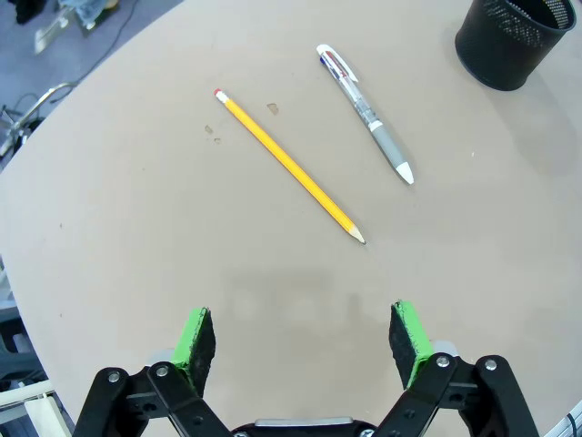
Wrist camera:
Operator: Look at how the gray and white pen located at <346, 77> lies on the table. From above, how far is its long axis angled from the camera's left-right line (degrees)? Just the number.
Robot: 63
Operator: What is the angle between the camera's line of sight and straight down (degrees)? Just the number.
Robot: 11
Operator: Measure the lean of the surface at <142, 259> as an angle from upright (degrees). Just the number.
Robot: 90
